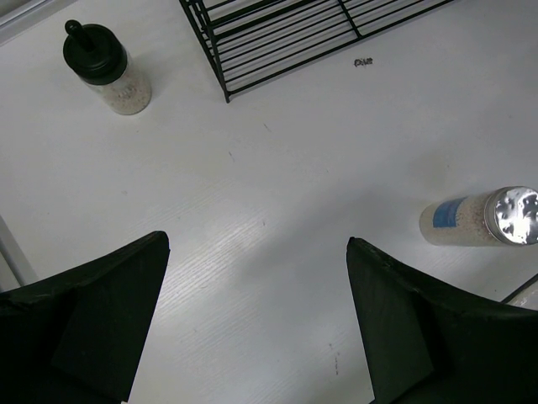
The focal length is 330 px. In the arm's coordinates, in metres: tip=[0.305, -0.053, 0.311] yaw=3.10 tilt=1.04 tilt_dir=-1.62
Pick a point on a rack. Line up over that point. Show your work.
Rack: at (253, 41)
Spot straight below the gripper: (261, 253)
Gap right in the image ≈ -0.016 m
Gap up in the image ≈ 0.305 m
Image right, in the arm's axes = (cos(yaw), sin(yaw)) = (cos(3.10), sin(3.10)) = (-0.999, 0.042)
Image up, in the arm's axes = (-sin(yaw), cos(yaw)) = (-0.042, -0.999)
Move = gap right × image right + gap up × image up = -0.016 × (-0.999, 0.042) + 0.305 × (-0.042, -0.999) = (0.003, -0.305) m
New position = tip + move = (0.305, -0.053) + (0.003, -0.305) = (0.308, -0.358) m
Length of the move = √(0.003² + (-0.305)²) = 0.305 m
Lined up before the move (within 0.02 m)? 0.305 ≥ 0.02, so no
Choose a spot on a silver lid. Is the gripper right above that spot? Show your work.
Silver lid: at (513, 206)
Spot straight below the gripper: (261, 253)
Gap right in the image ≈ 0.239 m
Gap up in the image ≈ 0.044 m
Image right, in the arm's axes = (cos(yaw), sin(yaw)) = (cos(3.10), sin(3.10)) = (-0.999, 0.042)
Image up, in the arm's axes = (-sin(yaw), cos(yaw)) = (-0.042, -0.999)
Move = gap right × image right + gap up × image up = 0.239 × (-0.999, 0.042) + 0.044 × (-0.042, -0.999) = (-0.241, -0.034) m
New position = tip + move = (0.305, -0.053) + (-0.241, -0.034) = (0.064, -0.087) m
Length of the move = √((-0.241)² + (-0.034)²) = 0.243 m
Lined up (within 0.02 m)? 0.243 ≥ 0.02, so no
